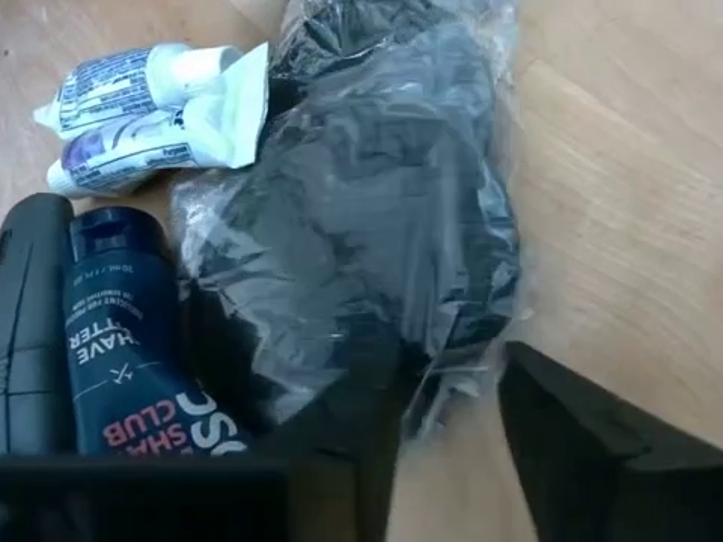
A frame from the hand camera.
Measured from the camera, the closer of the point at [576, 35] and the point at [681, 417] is the point at [681, 417].
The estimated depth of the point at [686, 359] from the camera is 3.8 inches.
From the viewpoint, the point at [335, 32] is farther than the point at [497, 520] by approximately 1.2 inches.
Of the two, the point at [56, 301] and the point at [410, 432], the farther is the point at [56, 301].
